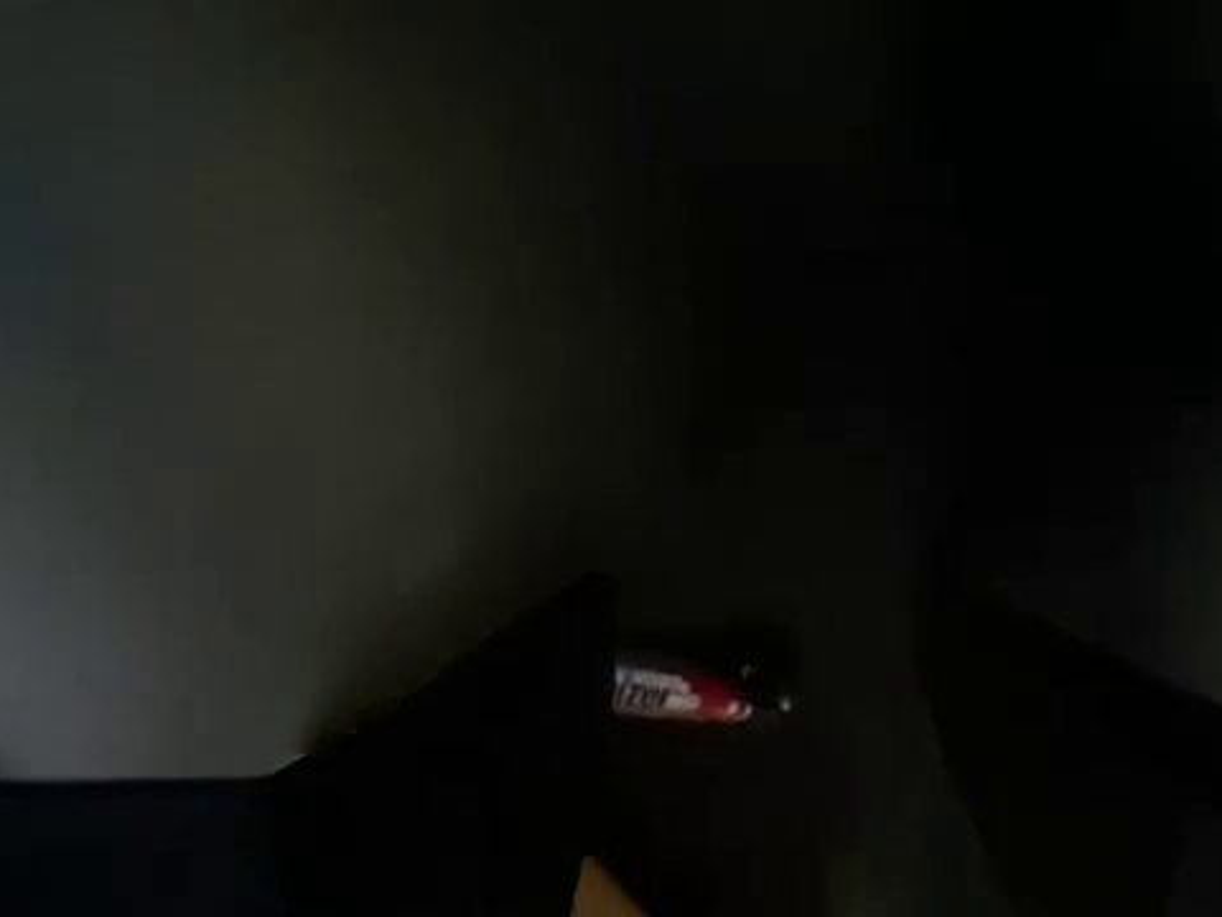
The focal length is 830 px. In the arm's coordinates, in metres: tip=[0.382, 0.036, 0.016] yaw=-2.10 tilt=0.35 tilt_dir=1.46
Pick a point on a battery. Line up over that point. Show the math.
Battery: at (688, 691)
Going straight down, the gripper lands at: (779, 574)
Offset right in the image ≈ -0.014 m
Offset up in the image ≈ -0.026 m
Image right, in the arm's axes = (cos(yaw), sin(yaw)) = (cos(-2.10), sin(-2.10)) = (-0.505, -0.863)
Image up, in the arm's axes = (-sin(yaw), cos(yaw)) = (0.863, -0.505)
Move = offset right * image right + offset up * image up = -0.014 * (-0.505, -0.863) + (-0.026) * (0.863, -0.505) = (-0.015, 0.025) m
New position = tip + move = (0.382, 0.036) + (-0.015, 0.025) = (0.367, 0.061) m
Length of the move = sqrt((-0.015)^2 + 0.025^2) = 0.029 m
Lined up before the move (within 0.02 m)? 0.029 >= 0.02, so no
